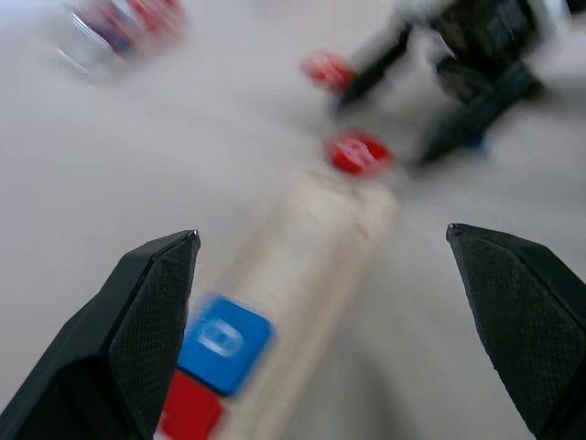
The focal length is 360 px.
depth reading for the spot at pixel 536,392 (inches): 2.6
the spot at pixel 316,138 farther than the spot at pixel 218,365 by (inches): 4.5
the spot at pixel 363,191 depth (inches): 8.1
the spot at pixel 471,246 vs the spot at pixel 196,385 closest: spot at pixel 471,246
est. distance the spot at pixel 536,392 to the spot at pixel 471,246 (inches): 1.4
